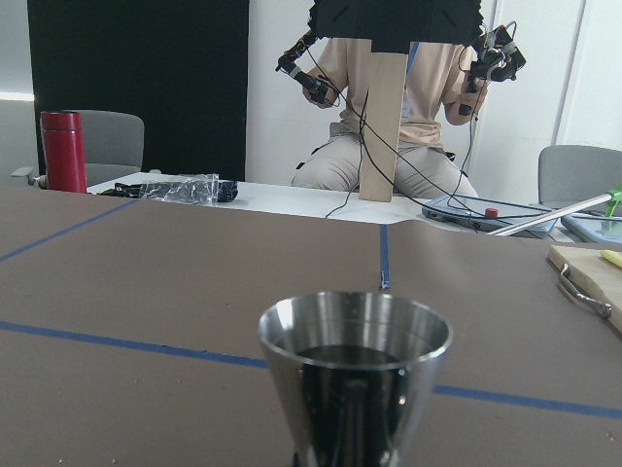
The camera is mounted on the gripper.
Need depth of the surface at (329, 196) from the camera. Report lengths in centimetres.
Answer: The depth is 131.6 cm.
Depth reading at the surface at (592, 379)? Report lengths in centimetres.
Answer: Around 33.4 cm.
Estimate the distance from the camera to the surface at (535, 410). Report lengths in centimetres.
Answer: The camera is 29.7 cm from the surface at (535, 410).
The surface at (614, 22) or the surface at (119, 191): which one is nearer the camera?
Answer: The surface at (119, 191).
